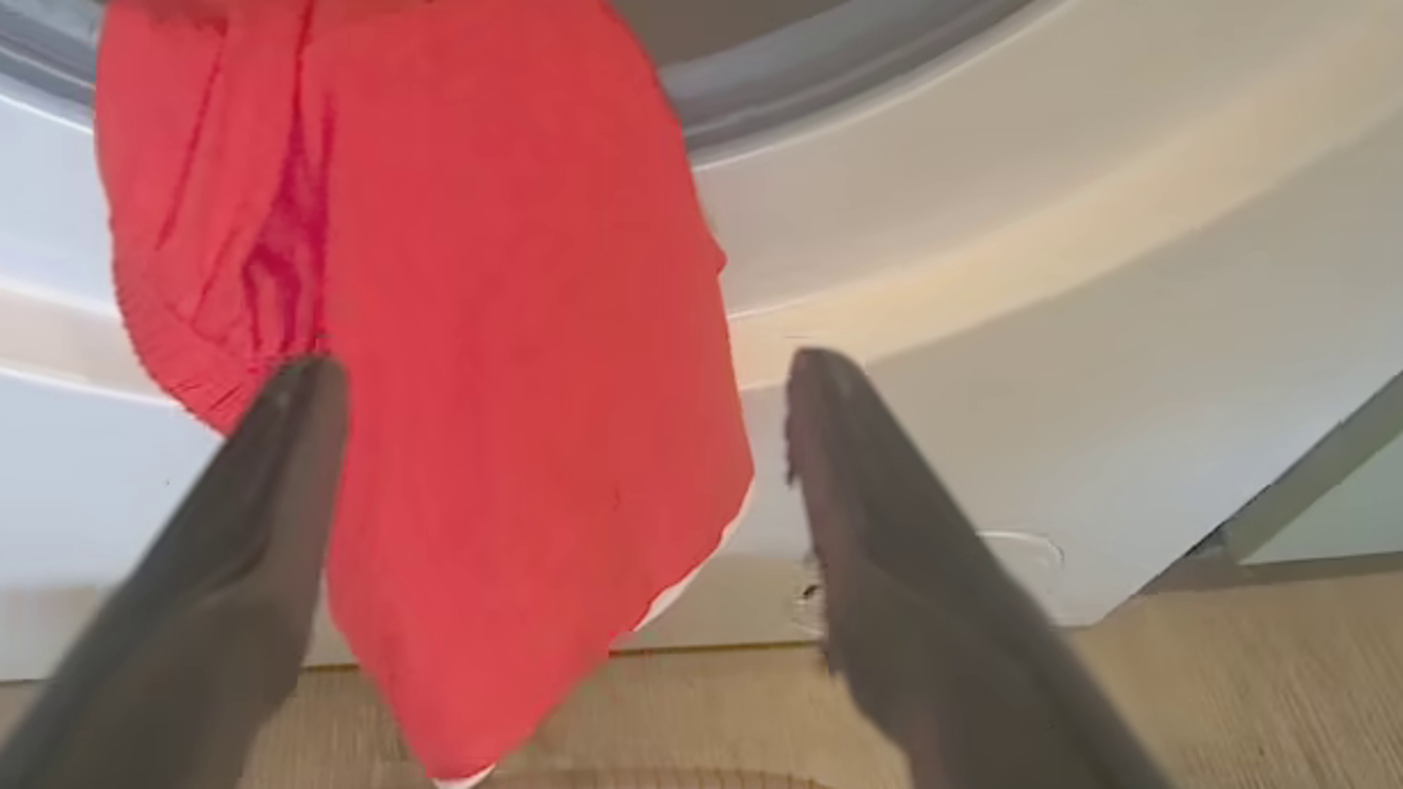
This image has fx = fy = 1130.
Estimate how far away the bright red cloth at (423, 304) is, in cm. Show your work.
Actual size ≈ 13.3 cm
Edge pixels: (155, 378), (708, 226)
Size in the image = √((708 - 155)² + (378 - 226)²) = 574 px
Distance = focal length · actual size / size in the image = 1130 · 13.3 / 574 = 26.2 cm
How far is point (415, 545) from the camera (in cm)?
27.2
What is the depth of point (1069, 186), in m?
0.290
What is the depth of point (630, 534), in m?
0.293
